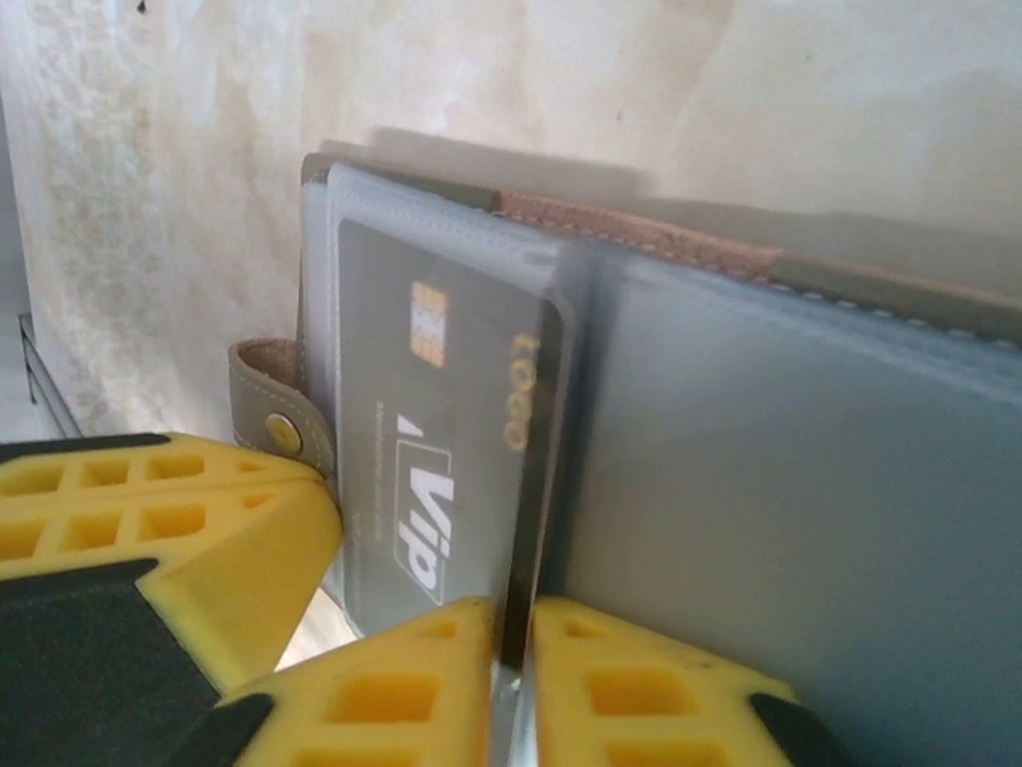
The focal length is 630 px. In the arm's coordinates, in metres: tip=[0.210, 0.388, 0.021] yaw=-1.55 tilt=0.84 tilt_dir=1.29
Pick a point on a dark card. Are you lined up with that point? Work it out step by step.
Dark card: at (433, 462)
Going straight down, the gripper lands at: (515, 627)
Offset right in the image ≈ -0.016 m
Offset up in the image ≈ 0.022 m
Image right, in the arm's axes = (cos(yaw), sin(yaw)) = (cos(-1.55), sin(-1.55)) = (0.021, -1.000)
Image up, in the arm's axes = (-sin(yaw), cos(yaw)) = (1.000, 0.021)
Move = offset right * image right + offset up * image up = -0.016 * (0.021, -1.000) + 0.022 * (1.000, 0.021) = (0.022, 0.016) m
Target = tip + move = (0.210, 0.388) + (0.022, 0.016) = (0.232, 0.404) m
Distance to move = sqrt(0.022^2 + 0.016^2) = 0.027 m
Lined up (within 0.02 m)? 0.027 >= 0.02, so no
